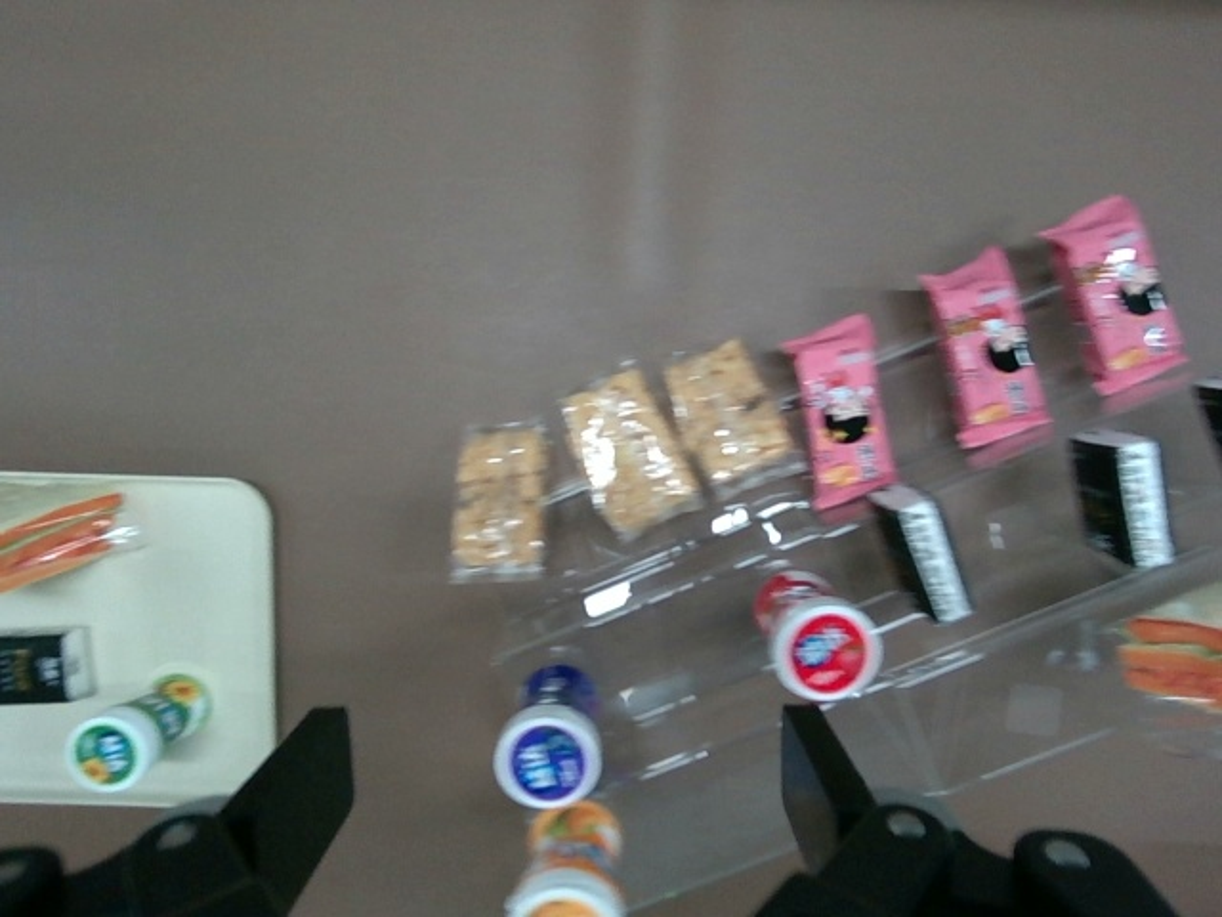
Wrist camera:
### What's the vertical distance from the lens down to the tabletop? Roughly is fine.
It's 556 mm up.

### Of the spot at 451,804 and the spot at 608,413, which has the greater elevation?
It's the spot at 608,413.

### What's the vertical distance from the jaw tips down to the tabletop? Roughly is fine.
The tips are 407 mm up.

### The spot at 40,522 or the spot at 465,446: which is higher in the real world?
The spot at 40,522 is higher.

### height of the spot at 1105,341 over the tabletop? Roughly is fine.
It's 66 mm up.

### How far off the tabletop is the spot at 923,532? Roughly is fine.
It's 144 mm up.

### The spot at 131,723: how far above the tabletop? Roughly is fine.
Its height is 81 mm.

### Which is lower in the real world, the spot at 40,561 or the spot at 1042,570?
The spot at 1042,570 is lower.

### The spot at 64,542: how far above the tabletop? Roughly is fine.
Its height is 38 mm.

